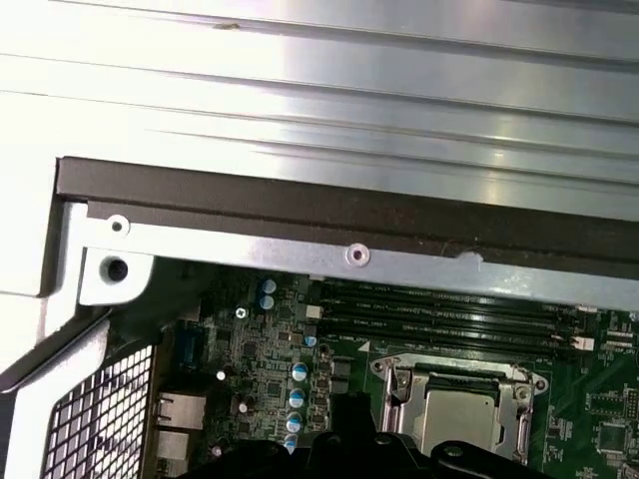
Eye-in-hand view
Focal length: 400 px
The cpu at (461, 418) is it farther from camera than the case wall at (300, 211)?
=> Yep.
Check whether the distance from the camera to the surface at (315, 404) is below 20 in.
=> Yep.
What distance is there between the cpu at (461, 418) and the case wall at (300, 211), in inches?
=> About 7.6 in.
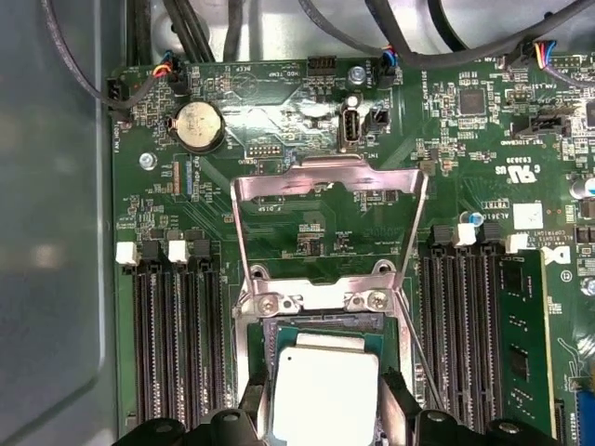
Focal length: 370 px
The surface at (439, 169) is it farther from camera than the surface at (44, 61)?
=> Yep.
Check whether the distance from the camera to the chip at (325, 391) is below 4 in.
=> Nope.
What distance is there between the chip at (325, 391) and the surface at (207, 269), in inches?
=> About 2.7 in.
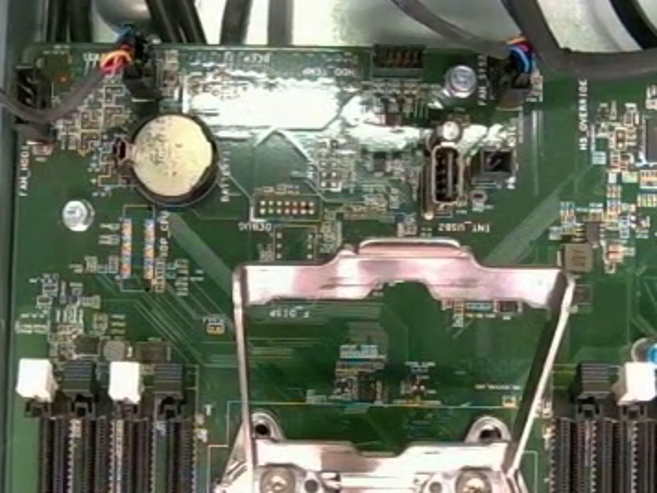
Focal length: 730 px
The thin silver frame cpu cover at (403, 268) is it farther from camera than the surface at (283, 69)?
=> Nope.
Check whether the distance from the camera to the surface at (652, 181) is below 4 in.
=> Nope.
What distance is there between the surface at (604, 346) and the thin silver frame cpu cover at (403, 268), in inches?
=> About 3.1 in.
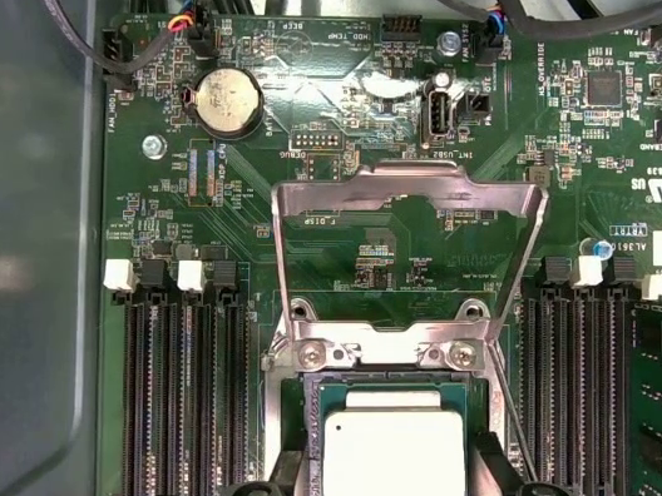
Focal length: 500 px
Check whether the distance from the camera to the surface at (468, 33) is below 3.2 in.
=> Nope.
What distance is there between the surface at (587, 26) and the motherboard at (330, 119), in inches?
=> About 3.4 in.
